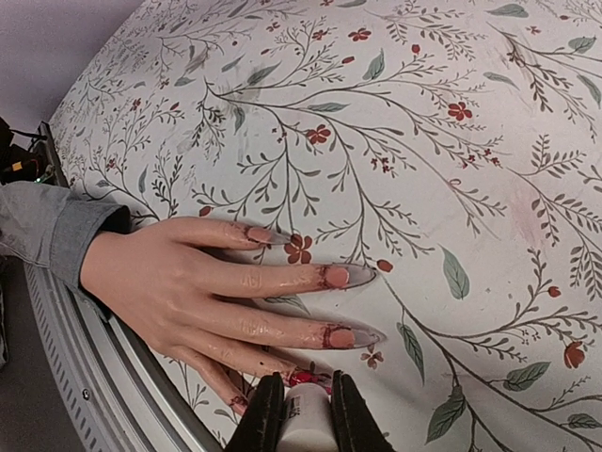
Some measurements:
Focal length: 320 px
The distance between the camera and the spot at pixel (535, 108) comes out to 144 mm.
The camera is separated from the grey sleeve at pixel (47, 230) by 216 mm.
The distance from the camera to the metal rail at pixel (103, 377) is 205 mm.
